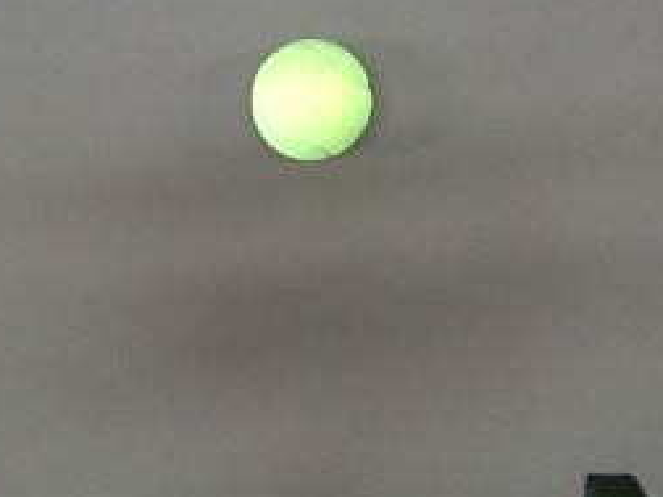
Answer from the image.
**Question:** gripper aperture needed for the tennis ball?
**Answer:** 65 mm.

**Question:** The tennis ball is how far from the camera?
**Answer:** 538 mm.

